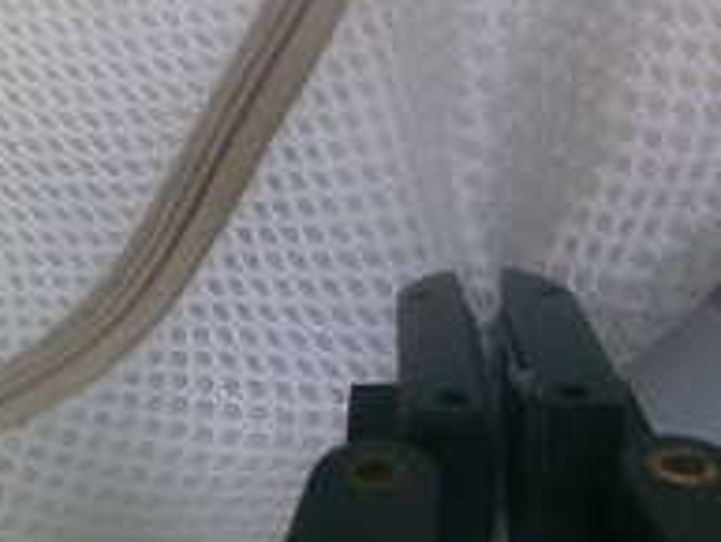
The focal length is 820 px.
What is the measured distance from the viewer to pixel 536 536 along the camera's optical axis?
78mm

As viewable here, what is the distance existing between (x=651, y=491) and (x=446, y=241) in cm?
6.0

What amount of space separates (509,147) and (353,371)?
1.70 inches

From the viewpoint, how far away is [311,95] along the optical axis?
0.149 metres

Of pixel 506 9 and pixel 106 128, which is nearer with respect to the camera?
pixel 506 9

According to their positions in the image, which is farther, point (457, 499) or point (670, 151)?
point (670, 151)

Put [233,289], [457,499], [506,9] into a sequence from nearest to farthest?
[457,499] < [506,9] < [233,289]

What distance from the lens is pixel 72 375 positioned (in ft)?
0.478

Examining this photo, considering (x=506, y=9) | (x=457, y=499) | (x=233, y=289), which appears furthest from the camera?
(x=233, y=289)

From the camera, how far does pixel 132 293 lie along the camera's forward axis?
154mm

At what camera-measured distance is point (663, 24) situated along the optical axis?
112 mm

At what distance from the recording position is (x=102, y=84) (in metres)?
0.165

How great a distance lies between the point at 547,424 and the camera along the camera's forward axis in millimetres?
74

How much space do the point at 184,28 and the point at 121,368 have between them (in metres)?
0.068

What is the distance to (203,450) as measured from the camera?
13.3cm

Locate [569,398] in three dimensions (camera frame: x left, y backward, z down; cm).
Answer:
(-2.0, -7.7, 1.2)

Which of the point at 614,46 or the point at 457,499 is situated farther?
the point at 614,46

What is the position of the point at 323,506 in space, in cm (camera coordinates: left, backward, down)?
(0.3, -6.6, 1.9)

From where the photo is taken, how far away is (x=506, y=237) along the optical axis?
11.5 centimetres

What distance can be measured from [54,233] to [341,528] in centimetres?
12.3

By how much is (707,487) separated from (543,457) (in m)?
0.015

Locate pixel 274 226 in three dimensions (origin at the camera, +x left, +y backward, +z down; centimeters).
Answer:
(1.5, -14.5, -0.8)
